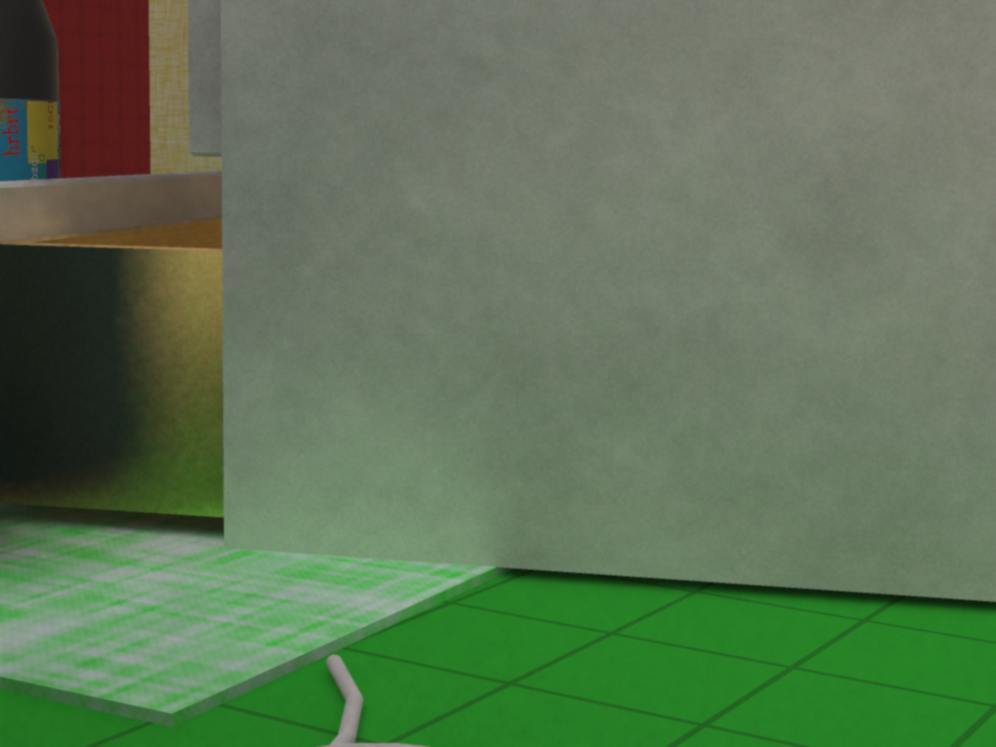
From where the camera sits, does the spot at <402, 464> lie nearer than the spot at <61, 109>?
yes
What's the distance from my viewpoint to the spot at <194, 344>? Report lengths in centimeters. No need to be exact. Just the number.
43
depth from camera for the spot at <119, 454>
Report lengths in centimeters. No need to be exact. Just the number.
44
